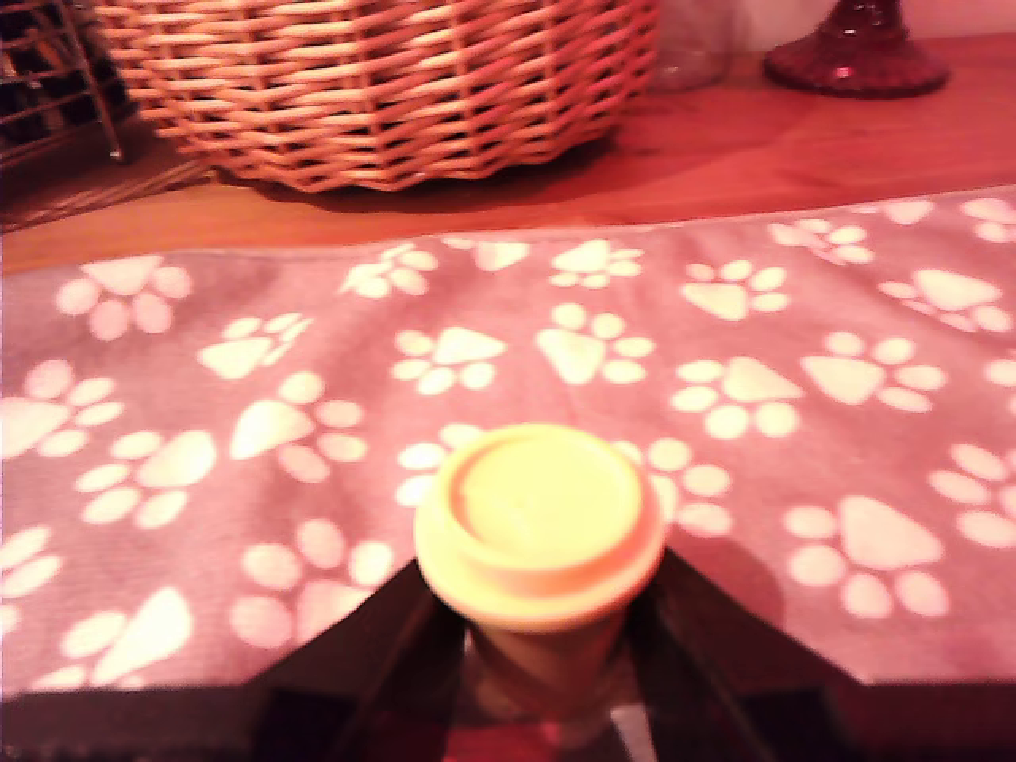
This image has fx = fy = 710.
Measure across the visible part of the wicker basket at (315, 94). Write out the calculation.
Real size: about 19.1 cm
Edges: (132, 96), (629, 96)
Size in the image = 629 - 132 = 497 px
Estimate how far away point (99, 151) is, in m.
0.337
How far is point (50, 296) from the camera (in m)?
0.202
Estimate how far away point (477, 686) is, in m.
0.125
